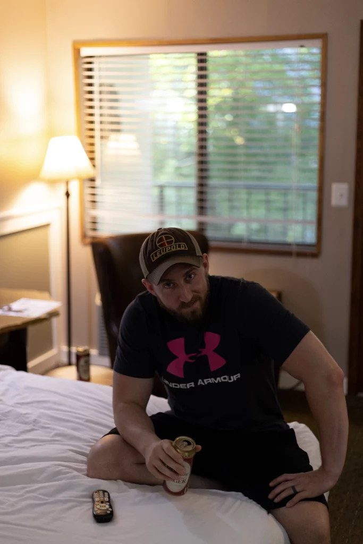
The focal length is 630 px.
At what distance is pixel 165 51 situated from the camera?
141 inches

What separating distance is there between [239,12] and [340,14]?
0.53m

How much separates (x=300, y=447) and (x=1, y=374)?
1.11 m

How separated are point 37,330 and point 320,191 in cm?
186

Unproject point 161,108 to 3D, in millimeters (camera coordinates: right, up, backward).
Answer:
(-118, 958, -3711)

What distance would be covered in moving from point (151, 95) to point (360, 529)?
2.55m

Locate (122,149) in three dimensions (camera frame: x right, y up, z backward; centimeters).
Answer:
(-36, 75, -386)

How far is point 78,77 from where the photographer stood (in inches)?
150

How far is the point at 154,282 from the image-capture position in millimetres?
1797

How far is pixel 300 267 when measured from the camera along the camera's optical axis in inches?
141

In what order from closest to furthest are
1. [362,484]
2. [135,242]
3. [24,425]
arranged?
1. [24,425]
2. [362,484]
3. [135,242]

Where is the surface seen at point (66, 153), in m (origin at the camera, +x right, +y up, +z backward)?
(-0.62, 0.64, -3.45)

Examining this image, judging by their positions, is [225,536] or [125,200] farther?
[125,200]

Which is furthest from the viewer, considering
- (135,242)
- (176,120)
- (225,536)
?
(176,120)

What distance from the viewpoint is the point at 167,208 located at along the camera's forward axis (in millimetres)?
3834

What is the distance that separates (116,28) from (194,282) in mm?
2402

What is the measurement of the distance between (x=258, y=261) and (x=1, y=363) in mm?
1594

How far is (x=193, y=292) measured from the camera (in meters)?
1.78

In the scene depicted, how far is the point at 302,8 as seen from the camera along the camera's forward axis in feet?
10.8

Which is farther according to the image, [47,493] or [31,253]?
[31,253]

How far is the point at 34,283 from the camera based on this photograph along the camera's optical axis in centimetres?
376

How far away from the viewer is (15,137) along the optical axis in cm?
349
